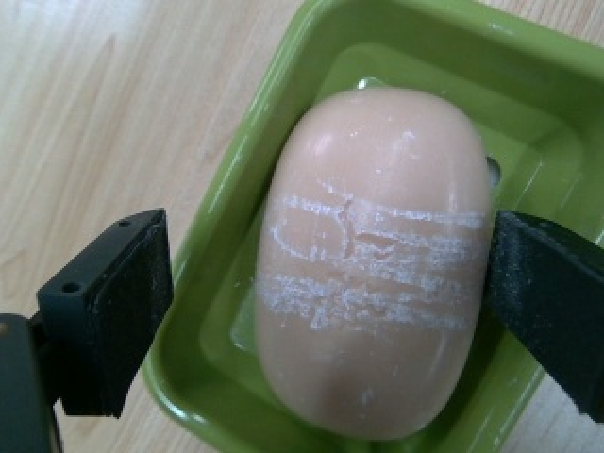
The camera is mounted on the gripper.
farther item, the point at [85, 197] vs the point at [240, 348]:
The point at [85, 197].
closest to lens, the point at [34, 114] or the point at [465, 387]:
The point at [465, 387].
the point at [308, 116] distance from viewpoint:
11cm.
